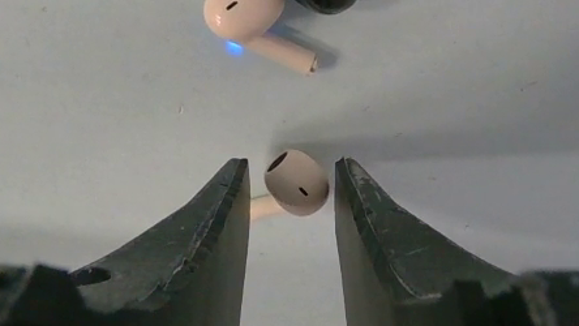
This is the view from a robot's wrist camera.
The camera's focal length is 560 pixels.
Input: Find the left/right offset of the pale earbud near (300, 183) relative to the tips of the gripper. Report lengths in inches.
Output: 0.1 inches to the right
Input: what depth is the pale earbud near (300, 183) at
Report lengths in inches.
Output: 5.8 inches
